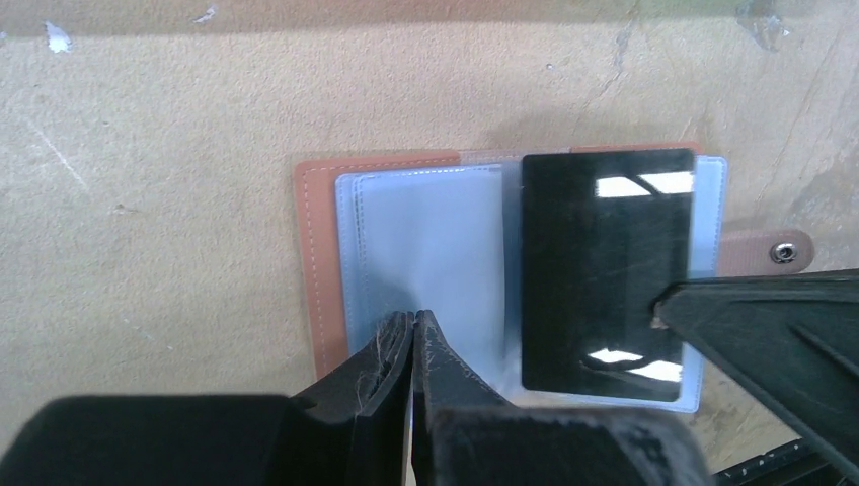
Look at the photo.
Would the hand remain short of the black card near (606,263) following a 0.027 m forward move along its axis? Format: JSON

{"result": false}

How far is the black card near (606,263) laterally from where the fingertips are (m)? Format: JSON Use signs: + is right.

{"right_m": 0.067}

